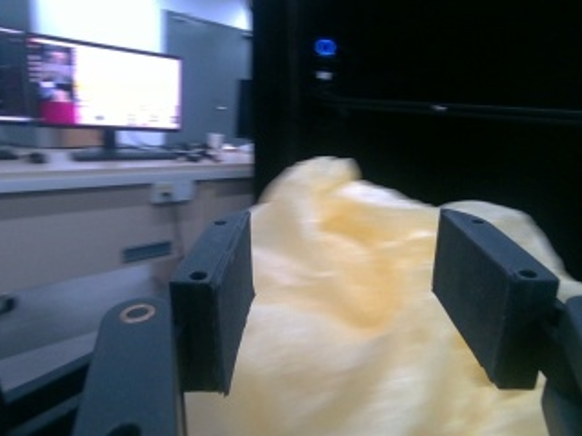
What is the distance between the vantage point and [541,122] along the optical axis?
1032 mm

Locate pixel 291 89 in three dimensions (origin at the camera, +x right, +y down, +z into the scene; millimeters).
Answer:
(5, -481, 1483)

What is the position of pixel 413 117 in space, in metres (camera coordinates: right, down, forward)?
(0.409, -0.336, 1.301)

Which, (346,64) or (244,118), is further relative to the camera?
(244,118)

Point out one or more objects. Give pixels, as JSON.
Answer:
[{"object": "bag", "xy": [346, 309]}]

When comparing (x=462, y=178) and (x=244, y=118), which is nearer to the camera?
(x=462, y=178)

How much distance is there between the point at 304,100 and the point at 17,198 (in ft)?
3.378

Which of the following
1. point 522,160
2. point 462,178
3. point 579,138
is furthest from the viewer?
point 462,178

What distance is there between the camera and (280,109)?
151.3 cm

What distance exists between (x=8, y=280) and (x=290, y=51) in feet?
4.080

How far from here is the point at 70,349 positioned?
5.108 feet

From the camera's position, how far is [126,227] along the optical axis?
1535 mm

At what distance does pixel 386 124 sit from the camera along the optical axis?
1380 mm

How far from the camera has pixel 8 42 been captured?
1.455m

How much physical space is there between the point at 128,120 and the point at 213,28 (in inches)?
82.10

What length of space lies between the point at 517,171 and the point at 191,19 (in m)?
3.095

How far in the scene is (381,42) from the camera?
1.369m

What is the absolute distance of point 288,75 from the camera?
4.817 ft
